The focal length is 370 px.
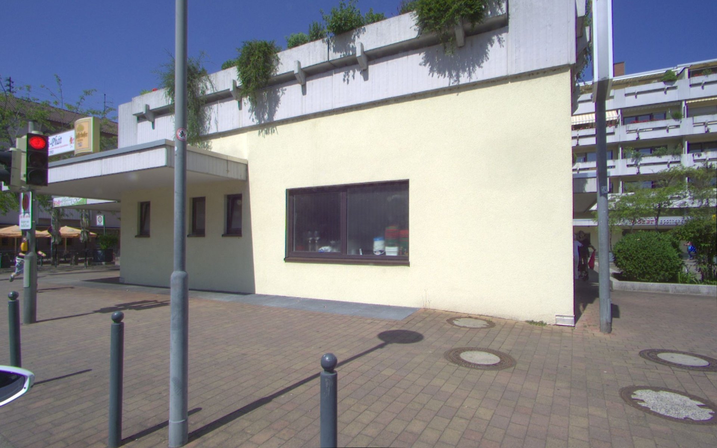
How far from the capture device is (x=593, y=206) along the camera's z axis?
46.9 feet

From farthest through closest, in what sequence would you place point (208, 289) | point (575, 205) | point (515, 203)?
point (208, 289), point (515, 203), point (575, 205)

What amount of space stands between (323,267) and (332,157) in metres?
2.24

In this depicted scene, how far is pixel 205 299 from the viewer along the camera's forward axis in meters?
7.89

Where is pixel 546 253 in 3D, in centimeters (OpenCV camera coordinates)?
(296, 34, 580)

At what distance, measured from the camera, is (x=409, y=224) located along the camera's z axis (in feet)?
22.5

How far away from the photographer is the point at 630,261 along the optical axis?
10202 mm

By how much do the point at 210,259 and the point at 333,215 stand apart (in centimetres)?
383

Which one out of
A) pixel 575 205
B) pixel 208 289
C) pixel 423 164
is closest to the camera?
pixel 575 205

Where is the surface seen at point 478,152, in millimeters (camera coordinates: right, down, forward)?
(2062, -1288, 6307)

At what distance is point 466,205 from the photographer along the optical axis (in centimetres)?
639

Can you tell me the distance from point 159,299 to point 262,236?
251 centimetres

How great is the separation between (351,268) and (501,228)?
295 cm

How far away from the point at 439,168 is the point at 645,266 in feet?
24.1

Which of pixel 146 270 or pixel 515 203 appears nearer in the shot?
pixel 515 203

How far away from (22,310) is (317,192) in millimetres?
5932

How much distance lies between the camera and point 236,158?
8.64 meters

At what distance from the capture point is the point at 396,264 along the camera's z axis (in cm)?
689

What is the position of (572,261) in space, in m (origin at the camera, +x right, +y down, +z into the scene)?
(3.27, 0.45, 5.61)

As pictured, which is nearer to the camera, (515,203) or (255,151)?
(515,203)

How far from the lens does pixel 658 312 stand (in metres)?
6.91

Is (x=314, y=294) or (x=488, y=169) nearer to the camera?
(x=488, y=169)

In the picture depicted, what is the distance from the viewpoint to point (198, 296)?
8.25 meters
